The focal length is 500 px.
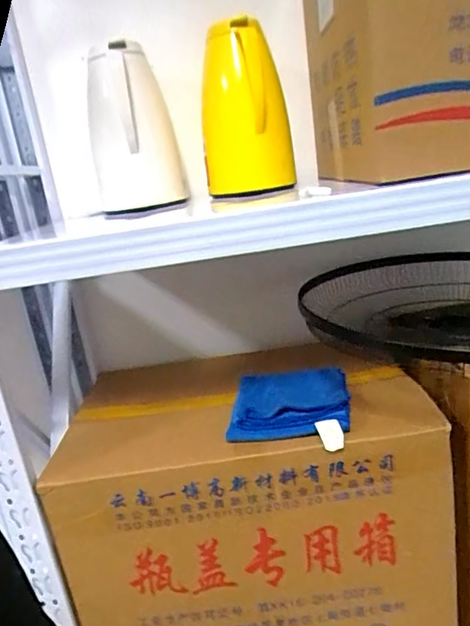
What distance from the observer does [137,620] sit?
752 millimetres

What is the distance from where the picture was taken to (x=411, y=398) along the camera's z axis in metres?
0.756

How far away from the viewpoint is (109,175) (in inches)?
33.59

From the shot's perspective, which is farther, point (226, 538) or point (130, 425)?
point (130, 425)

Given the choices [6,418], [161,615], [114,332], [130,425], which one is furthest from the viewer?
[114,332]

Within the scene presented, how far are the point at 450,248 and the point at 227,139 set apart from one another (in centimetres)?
45.8

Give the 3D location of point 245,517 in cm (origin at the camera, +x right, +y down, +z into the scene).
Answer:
(1.5, 28.7, 70.0)

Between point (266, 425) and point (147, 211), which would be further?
point (147, 211)

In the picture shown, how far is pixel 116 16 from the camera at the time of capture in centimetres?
88.6

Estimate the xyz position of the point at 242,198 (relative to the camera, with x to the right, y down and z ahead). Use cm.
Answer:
(1.3, -19.0, 82.9)

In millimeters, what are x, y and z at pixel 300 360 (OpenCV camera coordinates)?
(134, 97, 1020)

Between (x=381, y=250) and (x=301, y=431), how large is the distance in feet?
1.320

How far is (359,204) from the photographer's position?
57.1 centimetres

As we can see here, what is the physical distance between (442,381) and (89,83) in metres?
0.750

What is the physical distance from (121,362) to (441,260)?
68.5 centimetres

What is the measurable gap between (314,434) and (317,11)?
27.28 inches

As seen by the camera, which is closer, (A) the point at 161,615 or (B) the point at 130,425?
(A) the point at 161,615

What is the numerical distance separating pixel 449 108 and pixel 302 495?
1.722 feet

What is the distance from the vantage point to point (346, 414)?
27.25 inches

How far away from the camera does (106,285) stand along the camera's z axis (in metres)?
1.032

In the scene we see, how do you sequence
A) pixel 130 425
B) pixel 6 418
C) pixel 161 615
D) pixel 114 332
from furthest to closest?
pixel 114 332 → pixel 130 425 → pixel 161 615 → pixel 6 418

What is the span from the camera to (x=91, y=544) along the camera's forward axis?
2.361ft

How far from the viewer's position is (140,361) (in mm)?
1062
